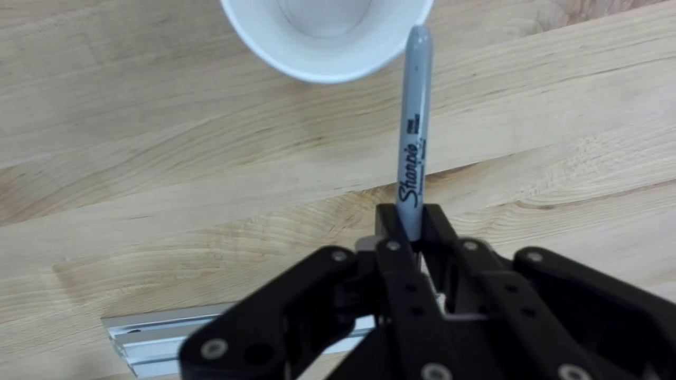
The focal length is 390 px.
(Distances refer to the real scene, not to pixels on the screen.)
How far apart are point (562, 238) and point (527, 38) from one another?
0.577 feet

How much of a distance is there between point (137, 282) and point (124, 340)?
0.177ft

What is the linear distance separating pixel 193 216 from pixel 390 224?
210 mm

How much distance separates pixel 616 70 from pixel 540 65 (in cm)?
5.8

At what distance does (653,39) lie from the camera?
27.4 centimetres

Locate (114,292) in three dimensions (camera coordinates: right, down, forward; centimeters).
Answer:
(-19.3, 8.6, 33.2)

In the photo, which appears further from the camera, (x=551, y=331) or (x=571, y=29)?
(x=571, y=29)

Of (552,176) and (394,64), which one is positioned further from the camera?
(552,176)

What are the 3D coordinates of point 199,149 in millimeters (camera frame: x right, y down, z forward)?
(-103, -31, 286)

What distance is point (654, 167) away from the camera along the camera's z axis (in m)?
0.316

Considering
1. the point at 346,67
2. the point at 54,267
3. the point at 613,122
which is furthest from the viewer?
the point at 54,267

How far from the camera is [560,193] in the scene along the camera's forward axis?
1.052ft

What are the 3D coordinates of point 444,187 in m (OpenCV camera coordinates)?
(0.084, -0.003, 0.311)

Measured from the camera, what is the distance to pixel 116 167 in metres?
0.287

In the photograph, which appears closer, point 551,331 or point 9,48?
point 551,331

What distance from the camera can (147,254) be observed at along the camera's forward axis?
12.53 inches

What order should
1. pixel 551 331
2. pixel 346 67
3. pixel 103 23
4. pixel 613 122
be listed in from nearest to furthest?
pixel 551 331
pixel 346 67
pixel 103 23
pixel 613 122

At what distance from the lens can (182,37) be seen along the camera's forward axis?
0.254 m

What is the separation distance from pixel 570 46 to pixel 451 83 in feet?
0.282

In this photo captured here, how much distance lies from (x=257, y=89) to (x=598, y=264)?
33.4 cm

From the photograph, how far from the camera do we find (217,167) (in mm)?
292

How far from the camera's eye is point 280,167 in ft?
0.968

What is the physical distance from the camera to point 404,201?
15.9cm
